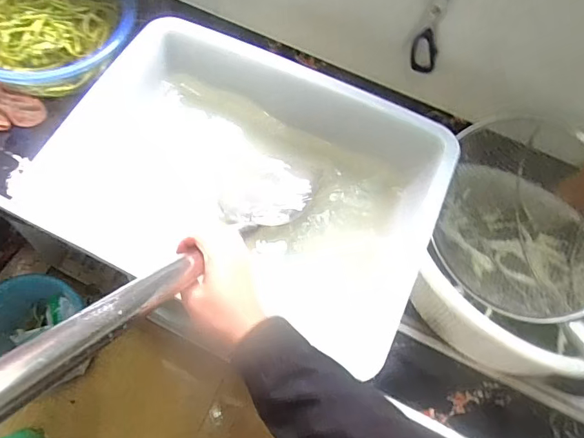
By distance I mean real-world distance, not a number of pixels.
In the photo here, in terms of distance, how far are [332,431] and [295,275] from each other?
27.0 centimetres

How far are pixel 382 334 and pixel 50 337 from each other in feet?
1.20

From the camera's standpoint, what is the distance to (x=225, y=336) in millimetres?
426

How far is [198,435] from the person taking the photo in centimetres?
117.7

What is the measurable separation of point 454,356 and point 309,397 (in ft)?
1.21

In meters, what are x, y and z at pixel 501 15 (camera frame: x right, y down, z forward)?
(0.257, -0.254, 0.603)

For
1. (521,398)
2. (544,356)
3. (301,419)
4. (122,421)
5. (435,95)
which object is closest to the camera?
(301,419)

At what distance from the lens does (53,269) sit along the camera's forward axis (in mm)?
1210

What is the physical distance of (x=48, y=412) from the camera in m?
1.11

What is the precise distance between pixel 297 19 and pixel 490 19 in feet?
0.93

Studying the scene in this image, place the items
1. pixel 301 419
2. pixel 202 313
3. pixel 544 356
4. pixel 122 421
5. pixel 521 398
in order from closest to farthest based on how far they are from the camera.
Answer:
pixel 301 419 → pixel 202 313 → pixel 544 356 → pixel 521 398 → pixel 122 421

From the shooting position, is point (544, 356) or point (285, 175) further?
point (285, 175)

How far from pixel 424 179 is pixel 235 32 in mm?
393

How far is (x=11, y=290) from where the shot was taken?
3.340 ft

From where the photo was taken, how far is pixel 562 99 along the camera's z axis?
680 millimetres

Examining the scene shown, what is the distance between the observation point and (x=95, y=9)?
2.319 feet

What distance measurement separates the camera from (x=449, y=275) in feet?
2.06

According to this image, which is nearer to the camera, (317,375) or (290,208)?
(317,375)

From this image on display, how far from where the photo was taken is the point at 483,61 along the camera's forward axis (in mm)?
663

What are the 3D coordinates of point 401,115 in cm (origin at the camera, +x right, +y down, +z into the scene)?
(14.9, -14.3, 65.2)

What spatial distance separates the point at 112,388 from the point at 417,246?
0.96m

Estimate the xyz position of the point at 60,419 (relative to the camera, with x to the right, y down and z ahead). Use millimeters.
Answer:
(-599, 522, 1117)

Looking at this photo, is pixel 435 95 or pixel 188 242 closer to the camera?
pixel 188 242
